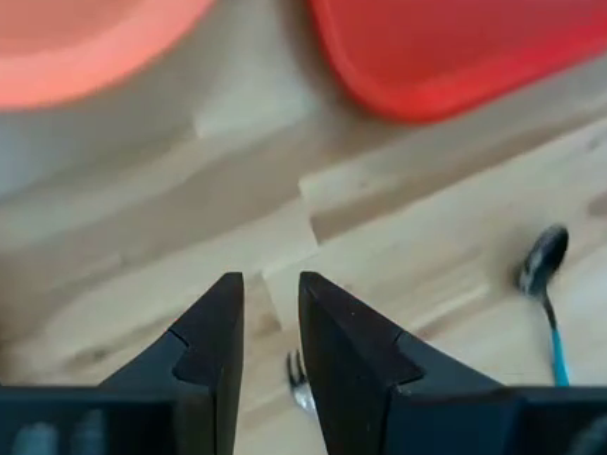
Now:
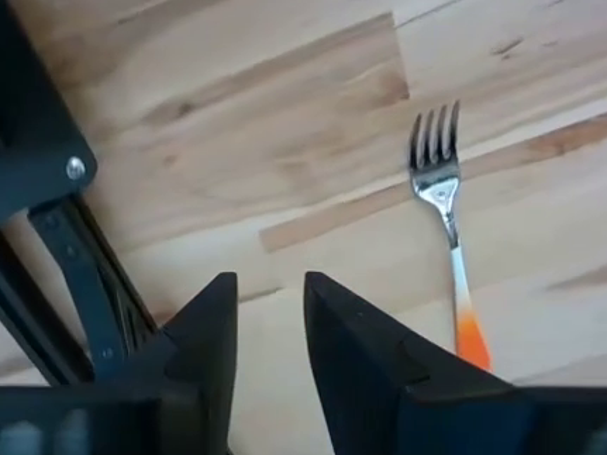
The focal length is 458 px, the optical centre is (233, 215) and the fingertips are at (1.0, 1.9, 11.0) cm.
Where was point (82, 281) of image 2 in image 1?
out of view
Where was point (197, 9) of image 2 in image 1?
[106, 279]
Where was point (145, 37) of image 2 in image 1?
[64, 303]
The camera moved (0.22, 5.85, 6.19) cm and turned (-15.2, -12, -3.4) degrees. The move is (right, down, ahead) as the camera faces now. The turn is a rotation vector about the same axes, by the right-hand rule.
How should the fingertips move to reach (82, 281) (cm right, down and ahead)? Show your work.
Same point in image 1: out of view, so can't triangulate
Depth by eye ≈ 24.5 cm
Right of the camera = (x - centre x) · depth / focal length = (82 - 233) · 24.5 / 458 = -8.1 cm
Down from the camera = (y - centre y) · depth / focal length = (281 - 215) · 24.5 / 458 = 3.5 cm
Offset = (right, down, depth) - fingertips = (-8.1, 3.5, 24.5) - (1.0, 1.9, 11.0) = (-9.1, 1.6, 13.5) cm
If I closed now, would that point be between the fingertips? no
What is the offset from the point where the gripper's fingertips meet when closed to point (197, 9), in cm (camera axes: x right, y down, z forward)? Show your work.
Same point in image 1: (106, 279)
Lens distortion: small
Without the rotation = (106, 279) rotated by (15.2, 12, 3.4) degrees = (206, 152)
Disparity in y = 152 - 9 = 143 px
Pixels from centre = 152 - 215 = -63 px
Depth = (focal length · move down - pixels from centre · move ahead) / disparity = (458 · 5.85 - (-63) · 6.19) / 143 = (2679.3 - (-389.97)) / 143 = 3069.27 / 143 = 21.5 cm
Right of the camera = (x - centre x) · depth / focal length = (197 - 233) · 21.5 / 458 = -1.7 cm
Down from the camera = (y - centre y) · depth / focal length = (9 - 215) · 21.5 / 458 = -9.7 cm
Offset = (right, down, depth) - fingertips = (-1.7, -9.7, 21.5) - (1.0, 1.9, 11.0) = (-2.7, -11.6, 10.5) cm
If I closed now, would that point be between the fingertips? no
